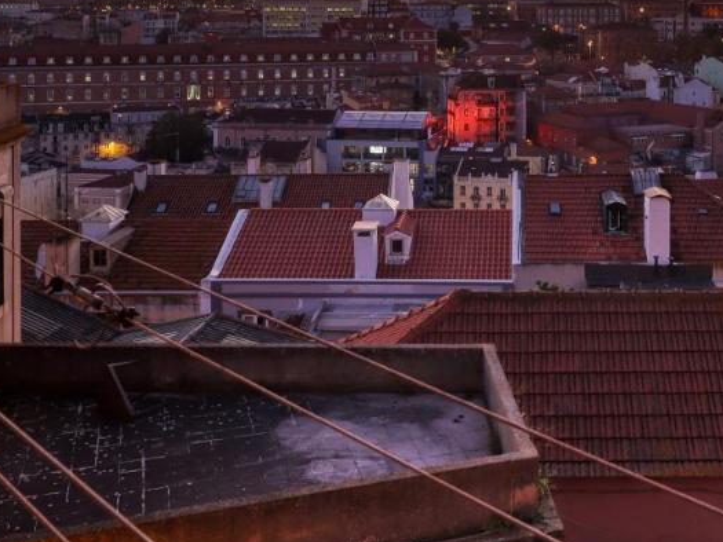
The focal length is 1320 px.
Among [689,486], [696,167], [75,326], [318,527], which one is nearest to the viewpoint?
[318,527]

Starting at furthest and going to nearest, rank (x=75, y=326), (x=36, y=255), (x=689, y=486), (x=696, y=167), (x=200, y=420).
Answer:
(x=696, y=167) > (x=36, y=255) > (x=75, y=326) > (x=689, y=486) > (x=200, y=420)

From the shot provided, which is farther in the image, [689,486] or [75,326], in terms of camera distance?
[75,326]

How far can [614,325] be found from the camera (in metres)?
14.8

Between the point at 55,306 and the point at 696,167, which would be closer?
the point at 55,306

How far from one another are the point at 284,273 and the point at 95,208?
1031 centimetres

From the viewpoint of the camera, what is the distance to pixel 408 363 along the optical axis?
385 inches

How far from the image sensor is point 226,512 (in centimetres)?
656

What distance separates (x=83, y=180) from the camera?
4752 cm

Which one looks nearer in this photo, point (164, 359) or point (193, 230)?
point (164, 359)

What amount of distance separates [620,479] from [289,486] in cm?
591

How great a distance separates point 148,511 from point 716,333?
872 cm

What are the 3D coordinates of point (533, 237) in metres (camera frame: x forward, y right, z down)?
(30.59, 4.02, -0.79)

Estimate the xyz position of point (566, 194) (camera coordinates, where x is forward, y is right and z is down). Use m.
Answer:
(32.78, 5.15, -1.92)

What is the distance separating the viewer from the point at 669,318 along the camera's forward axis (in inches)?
583

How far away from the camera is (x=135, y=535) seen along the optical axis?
6.33 metres

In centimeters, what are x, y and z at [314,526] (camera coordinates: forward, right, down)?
(675, -23, 129)

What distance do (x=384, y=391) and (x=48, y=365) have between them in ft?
8.01

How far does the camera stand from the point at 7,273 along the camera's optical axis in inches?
430

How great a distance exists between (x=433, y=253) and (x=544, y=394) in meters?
14.9

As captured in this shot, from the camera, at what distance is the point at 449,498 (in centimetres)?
708

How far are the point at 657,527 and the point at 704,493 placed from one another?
594mm

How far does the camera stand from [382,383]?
986 cm
